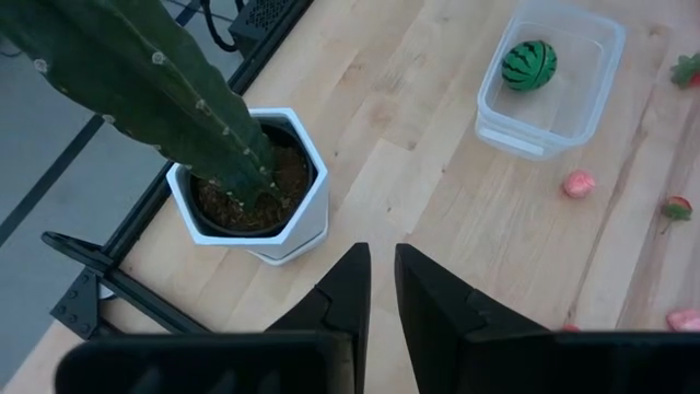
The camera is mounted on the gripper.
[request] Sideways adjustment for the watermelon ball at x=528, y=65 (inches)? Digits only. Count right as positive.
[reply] +8.1
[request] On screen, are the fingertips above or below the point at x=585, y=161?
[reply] below
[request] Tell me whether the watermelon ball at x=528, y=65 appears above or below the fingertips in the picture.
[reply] above
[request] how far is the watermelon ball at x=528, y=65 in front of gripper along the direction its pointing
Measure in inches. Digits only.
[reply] 14.6
